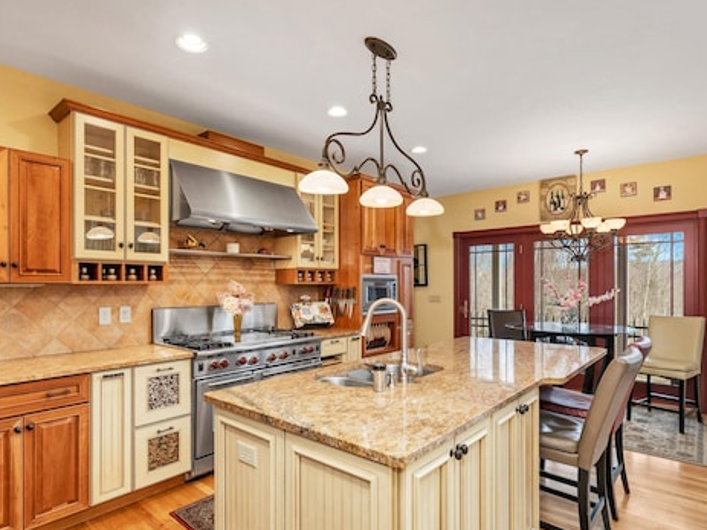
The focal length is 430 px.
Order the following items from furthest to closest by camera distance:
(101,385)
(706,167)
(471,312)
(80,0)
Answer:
(471,312) → (706,167) → (101,385) → (80,0)

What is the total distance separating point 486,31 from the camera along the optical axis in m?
2.33

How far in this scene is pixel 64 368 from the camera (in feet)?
7.82

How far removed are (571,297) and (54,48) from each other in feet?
16.0

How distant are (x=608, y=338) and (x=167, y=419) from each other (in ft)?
13.4

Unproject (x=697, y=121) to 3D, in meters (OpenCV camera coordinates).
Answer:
(2.78, -1.16, 3.58)

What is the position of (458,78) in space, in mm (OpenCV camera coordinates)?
(682, -1207, 2849)

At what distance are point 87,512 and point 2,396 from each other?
88cm

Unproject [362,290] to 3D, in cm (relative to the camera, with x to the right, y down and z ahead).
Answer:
(9, 28, 452)

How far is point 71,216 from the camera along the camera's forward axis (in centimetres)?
268

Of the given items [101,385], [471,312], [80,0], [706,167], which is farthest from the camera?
[471,312]

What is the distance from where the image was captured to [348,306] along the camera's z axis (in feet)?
14.9

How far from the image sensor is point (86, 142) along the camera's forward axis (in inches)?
109

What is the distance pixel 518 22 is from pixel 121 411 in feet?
10.2

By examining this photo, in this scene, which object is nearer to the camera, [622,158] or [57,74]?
[57,74]

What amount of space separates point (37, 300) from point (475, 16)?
10.2 feet

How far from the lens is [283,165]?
13.1 feet

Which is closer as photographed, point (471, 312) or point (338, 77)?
point (338, 77)

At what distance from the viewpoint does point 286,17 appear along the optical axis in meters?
2.21

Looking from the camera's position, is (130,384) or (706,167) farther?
(706,167)

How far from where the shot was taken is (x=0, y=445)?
212 centimetres

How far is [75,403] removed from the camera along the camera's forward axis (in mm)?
2383

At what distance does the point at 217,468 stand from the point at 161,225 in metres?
1.96
